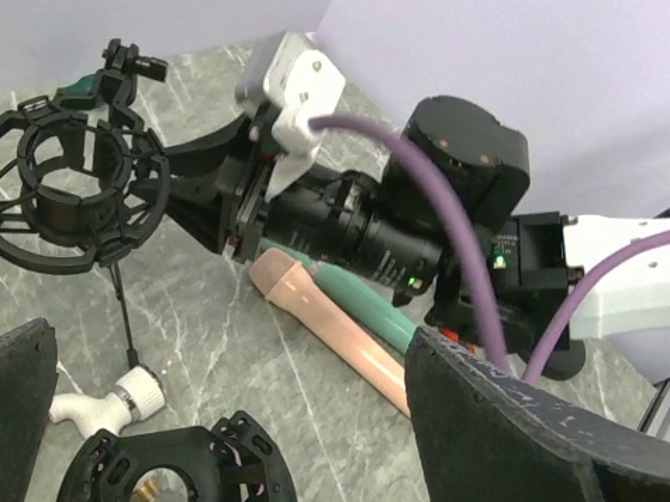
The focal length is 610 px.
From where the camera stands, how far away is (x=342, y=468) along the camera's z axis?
53.1 cm

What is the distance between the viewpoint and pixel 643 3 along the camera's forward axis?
2.324 feet

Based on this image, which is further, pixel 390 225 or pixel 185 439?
pixel 390 225

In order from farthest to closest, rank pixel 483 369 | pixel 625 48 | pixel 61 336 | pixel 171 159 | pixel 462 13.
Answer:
1. pixel 462 13
2. pixel 625 48
3. pixel 61 336
4. pixel 171 159
5. pixel 483 369

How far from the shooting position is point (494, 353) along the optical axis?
0.325 meters

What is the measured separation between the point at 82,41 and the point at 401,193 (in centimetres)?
46.2

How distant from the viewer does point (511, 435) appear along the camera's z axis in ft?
0.302

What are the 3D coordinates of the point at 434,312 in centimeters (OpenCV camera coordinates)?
(5.9, 3.8, 38.5)

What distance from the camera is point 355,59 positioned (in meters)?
0.950

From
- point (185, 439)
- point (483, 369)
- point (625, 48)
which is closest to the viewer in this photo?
point (483, 369)

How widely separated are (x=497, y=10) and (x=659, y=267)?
54.3 cm

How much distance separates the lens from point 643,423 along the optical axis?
77.0 cm

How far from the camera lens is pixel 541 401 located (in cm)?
10.1

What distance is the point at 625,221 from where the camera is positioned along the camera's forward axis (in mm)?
380

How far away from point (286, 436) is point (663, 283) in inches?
12.27

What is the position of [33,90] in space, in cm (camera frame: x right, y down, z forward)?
(-32.4, -17.3, 61.8)

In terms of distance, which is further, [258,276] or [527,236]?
[258,276]

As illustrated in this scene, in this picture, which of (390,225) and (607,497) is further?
(390,225)

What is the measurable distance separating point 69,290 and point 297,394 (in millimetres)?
224

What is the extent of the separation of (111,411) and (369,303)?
28.1 centimetres

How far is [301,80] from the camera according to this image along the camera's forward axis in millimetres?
294

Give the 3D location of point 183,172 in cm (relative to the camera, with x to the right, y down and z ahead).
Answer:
(-10.3, -5.4, 40.4)

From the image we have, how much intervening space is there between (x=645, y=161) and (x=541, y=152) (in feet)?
0.394
